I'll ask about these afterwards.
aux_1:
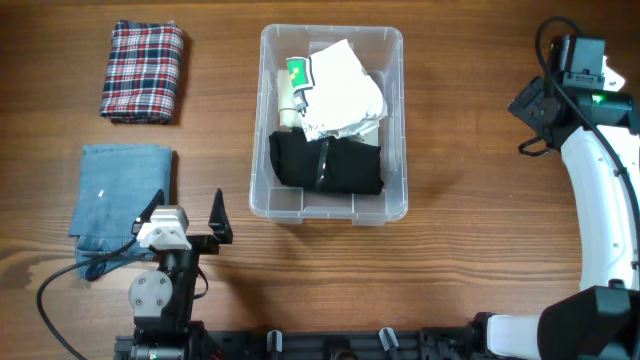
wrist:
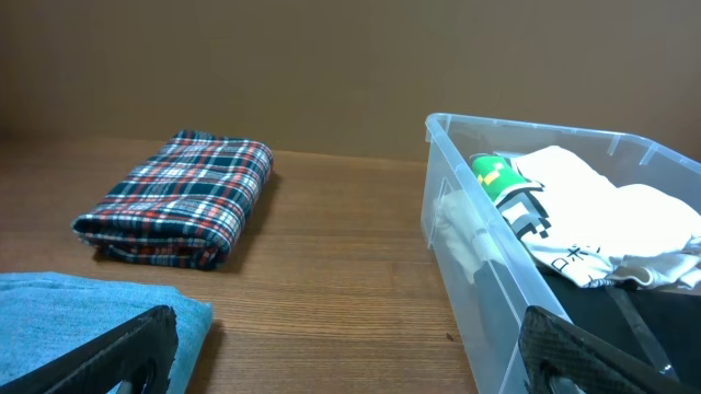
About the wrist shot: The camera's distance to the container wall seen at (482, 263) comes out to 248 millimetres.
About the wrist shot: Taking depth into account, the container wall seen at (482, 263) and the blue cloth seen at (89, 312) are 270 millimetres apart.
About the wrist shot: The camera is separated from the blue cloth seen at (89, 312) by 237 millimetres.
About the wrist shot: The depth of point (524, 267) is 184 millimetres.
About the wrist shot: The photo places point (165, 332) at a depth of 90 millimetres.
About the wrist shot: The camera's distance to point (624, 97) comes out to 573 millimetres.
